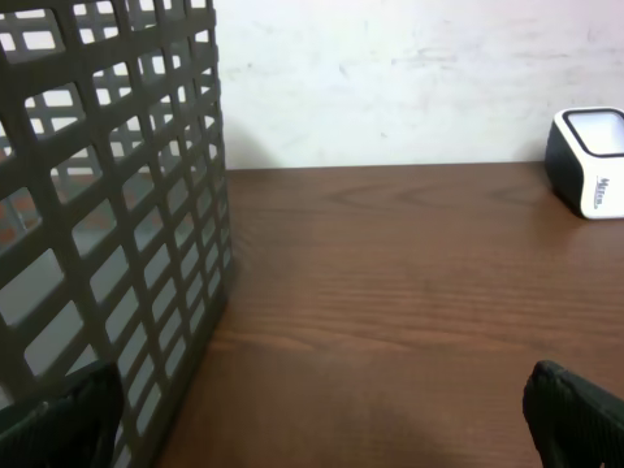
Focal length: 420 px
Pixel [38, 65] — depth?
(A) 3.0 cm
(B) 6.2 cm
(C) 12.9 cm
(C)
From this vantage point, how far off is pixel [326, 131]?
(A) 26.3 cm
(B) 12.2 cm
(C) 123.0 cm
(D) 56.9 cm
(D)
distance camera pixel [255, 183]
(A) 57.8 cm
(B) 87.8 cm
(A)
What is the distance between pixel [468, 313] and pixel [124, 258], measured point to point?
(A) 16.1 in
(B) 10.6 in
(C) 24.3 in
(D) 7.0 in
(B)
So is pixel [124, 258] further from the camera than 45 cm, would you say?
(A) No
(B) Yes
(A)
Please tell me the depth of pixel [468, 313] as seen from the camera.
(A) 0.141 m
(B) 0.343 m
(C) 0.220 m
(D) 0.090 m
(B)
